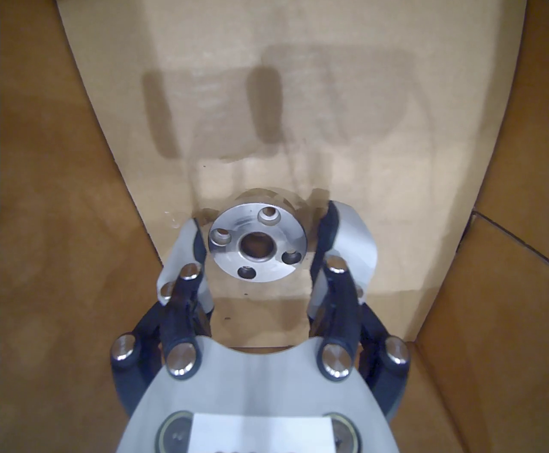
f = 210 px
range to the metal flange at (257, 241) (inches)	5
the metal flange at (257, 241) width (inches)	2
